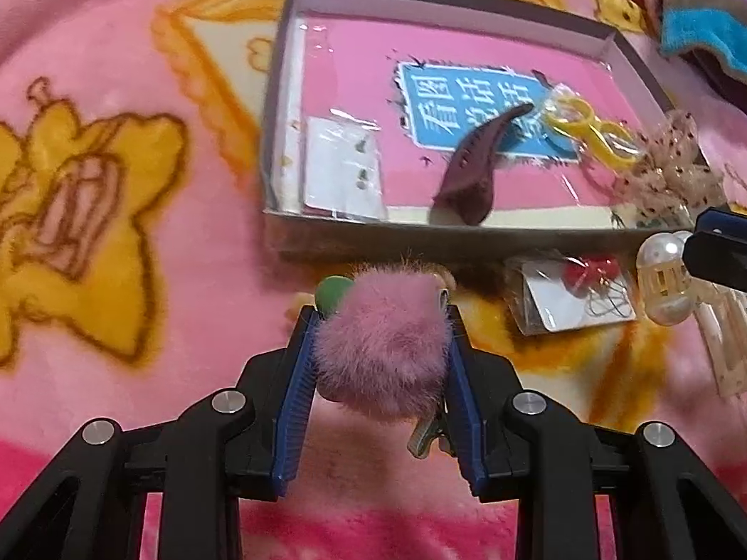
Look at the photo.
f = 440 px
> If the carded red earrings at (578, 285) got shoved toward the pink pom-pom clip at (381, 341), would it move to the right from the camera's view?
no
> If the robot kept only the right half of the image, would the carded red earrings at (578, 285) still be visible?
yes
